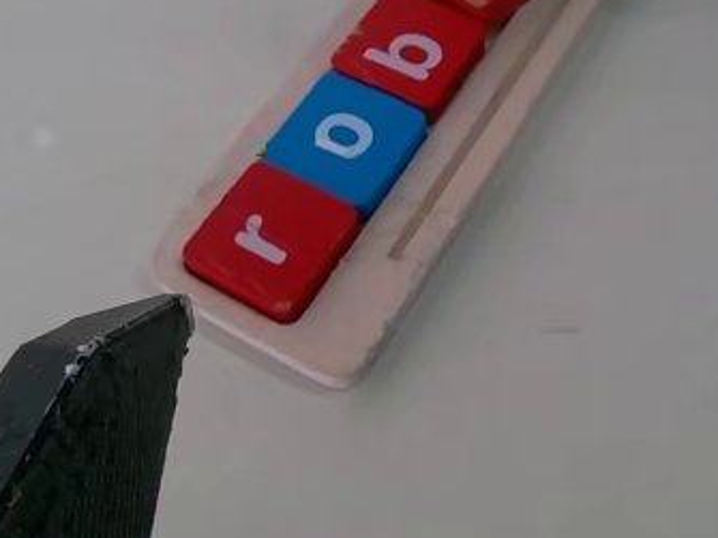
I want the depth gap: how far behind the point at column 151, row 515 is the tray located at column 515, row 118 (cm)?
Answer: 11.9 centimeters
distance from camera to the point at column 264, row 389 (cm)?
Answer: 18.3 centimeters
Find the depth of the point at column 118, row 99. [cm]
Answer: 22.6 centimeters
